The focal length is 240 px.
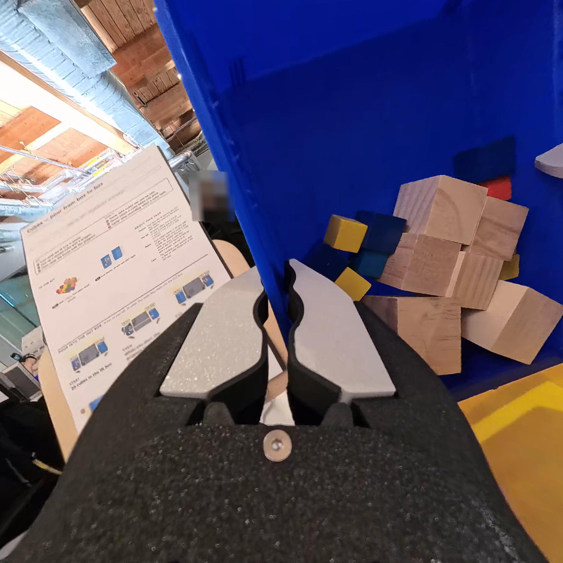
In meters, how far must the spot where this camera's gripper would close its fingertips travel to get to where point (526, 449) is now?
0.294

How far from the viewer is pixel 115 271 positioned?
0.356 meters

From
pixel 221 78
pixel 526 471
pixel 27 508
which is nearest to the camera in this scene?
pixel 221 78

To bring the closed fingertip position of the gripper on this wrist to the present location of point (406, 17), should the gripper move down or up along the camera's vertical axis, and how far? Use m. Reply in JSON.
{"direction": "up", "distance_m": 0.165}

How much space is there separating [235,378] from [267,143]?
163mm

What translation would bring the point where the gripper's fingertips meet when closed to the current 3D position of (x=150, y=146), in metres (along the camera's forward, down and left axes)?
(0.266, -0.225, 0.225)

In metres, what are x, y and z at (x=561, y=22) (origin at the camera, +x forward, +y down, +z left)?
(0.131, -0.143, -0.154)

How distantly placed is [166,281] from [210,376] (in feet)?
1.020

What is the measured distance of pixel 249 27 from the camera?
13.2 centimetres

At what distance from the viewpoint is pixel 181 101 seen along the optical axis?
4207mm

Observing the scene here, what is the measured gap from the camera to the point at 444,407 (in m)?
0.060

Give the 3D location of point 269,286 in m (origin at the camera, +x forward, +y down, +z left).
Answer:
(0.103, 0.002, 0.005)

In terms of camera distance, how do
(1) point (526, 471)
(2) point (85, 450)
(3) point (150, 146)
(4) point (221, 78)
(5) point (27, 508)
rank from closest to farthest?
(2) point (85, 450) < (4) point (221, 78) < (1) point (526, 471) < (3) point (150, 146) < (5) point (27, 508)

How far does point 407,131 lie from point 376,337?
6.84 inches

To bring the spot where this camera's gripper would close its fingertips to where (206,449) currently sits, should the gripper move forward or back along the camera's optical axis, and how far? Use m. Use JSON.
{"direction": "back", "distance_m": 0.095}

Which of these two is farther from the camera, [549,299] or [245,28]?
[549,299]

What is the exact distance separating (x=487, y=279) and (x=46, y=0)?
2518 millimetres

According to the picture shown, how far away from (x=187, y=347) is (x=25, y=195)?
5863mm

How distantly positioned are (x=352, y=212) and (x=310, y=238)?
3.8 cm

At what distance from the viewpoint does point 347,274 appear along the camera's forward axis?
172mm

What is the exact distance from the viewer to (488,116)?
0.173 metres

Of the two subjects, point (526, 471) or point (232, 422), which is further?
point (526, 471)

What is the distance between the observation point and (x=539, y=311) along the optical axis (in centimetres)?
15.9

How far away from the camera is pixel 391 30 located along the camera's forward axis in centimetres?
16.1

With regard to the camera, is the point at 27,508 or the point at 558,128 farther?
the point at 27,508

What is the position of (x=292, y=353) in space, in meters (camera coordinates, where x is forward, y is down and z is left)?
(0.073, 0.022, -0.003)

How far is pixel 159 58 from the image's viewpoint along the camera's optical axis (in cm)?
303.6
